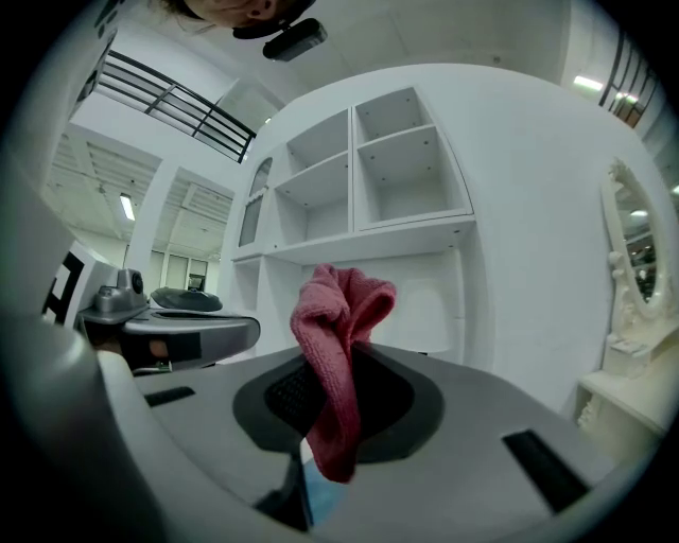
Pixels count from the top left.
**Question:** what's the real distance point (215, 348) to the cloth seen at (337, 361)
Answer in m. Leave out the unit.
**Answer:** 0.080

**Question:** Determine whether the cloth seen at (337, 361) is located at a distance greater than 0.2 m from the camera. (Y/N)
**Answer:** N.

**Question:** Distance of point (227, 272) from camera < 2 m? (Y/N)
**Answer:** Y.

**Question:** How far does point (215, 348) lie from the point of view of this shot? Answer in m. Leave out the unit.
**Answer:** 0.081

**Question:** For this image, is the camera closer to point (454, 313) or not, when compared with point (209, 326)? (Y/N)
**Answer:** N.

